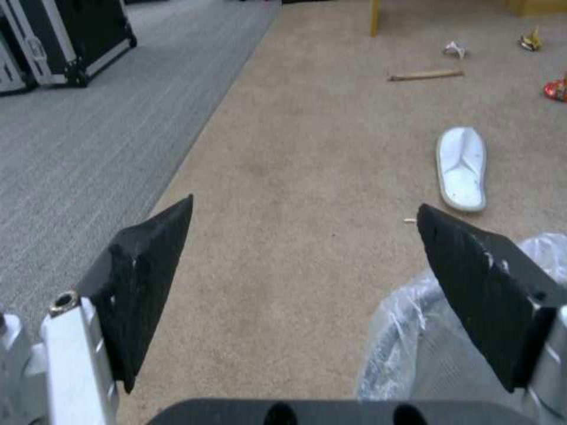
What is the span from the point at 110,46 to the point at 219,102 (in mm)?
853

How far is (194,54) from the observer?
1442mm

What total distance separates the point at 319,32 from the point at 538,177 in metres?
1.099

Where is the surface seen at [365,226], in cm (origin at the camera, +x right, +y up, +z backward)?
(16.9, -1.7, -60.1)

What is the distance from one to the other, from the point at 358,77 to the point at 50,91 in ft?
4.589

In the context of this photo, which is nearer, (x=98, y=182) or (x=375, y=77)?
(x=98, y=182)

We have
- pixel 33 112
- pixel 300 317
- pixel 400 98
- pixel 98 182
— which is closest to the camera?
pixel 300 317

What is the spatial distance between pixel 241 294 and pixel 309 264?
13.7 centimetres

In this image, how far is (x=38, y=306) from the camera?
1.839ft

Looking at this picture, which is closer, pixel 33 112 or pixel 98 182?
pixel 98 182

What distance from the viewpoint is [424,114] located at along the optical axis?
849 millimetres

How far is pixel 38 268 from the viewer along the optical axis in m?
0.625

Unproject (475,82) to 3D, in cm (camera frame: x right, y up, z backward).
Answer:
(63.0, 32.8, -94.3)

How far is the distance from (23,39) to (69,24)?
7.47 inches

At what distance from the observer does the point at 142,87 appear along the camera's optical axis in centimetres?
123.6

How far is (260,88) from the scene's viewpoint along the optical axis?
43.13 inches

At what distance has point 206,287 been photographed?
0.553 m

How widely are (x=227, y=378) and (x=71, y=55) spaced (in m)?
1.373

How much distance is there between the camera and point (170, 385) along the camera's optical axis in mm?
444

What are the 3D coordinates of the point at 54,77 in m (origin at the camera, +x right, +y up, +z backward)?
(-1.043, 0.470, -1.283)

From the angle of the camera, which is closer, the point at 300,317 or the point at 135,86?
the point at 300,317

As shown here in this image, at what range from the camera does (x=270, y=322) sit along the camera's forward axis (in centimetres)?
49.5

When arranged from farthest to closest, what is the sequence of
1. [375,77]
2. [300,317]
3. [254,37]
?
1. [254,37]
2. [375,77]
3. [300,317]
